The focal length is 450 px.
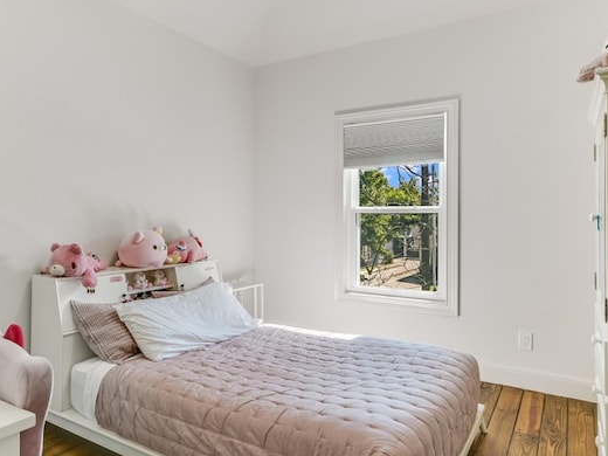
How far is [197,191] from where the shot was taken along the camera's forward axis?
362cm

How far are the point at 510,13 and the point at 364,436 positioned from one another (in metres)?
2.99

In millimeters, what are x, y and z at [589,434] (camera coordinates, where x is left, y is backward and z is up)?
(-1551, -2567, -1121)

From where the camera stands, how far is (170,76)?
3.34 metres

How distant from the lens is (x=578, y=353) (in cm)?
306

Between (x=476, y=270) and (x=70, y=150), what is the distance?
2886 millimetres

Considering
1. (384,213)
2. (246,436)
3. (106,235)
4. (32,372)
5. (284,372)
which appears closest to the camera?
(32,372)

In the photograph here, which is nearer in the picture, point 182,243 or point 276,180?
point 182,243

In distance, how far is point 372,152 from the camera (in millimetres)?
3727

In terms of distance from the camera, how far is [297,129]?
13.2 feet

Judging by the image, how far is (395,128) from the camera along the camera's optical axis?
364cm

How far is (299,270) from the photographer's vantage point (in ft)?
13.3

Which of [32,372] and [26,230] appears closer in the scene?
[32,372]

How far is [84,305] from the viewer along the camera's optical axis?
243cm

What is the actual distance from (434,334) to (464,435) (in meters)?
1.42

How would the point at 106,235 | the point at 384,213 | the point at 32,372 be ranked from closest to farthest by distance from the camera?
1. the point at 32,372
2. the point at 106,235
3. the point at 384,213

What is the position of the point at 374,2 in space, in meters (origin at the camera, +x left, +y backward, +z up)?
(-0.53, -3.36, 1.70)

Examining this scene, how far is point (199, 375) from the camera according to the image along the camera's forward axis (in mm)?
2119

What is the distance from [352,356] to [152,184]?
73.7 inches

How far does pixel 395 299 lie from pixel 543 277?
1054mm

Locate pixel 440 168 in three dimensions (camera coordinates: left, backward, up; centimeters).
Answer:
(-105, -351, 46)

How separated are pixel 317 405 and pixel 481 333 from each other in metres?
1.98
